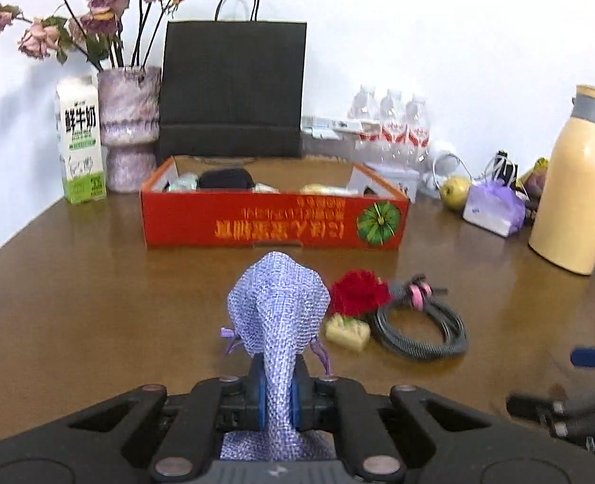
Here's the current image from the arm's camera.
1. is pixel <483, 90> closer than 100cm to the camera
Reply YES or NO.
YES
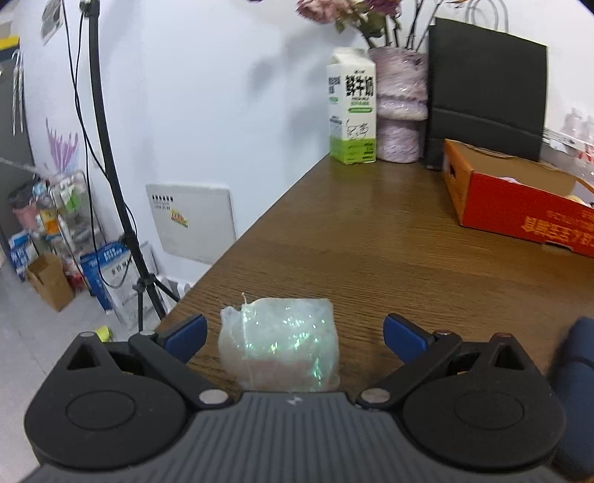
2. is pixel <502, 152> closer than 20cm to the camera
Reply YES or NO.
NO
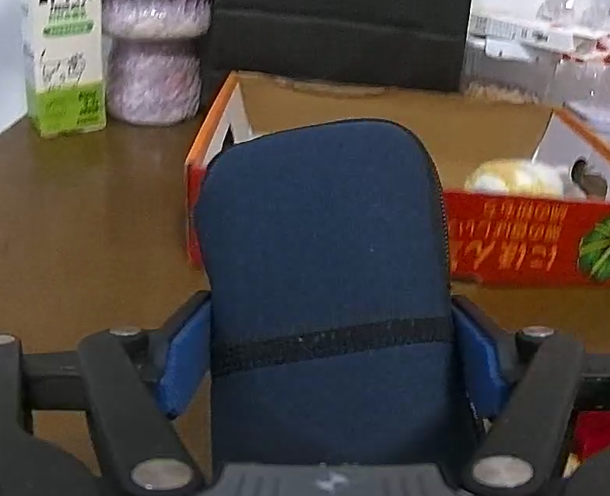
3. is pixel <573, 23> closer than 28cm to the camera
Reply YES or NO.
NO
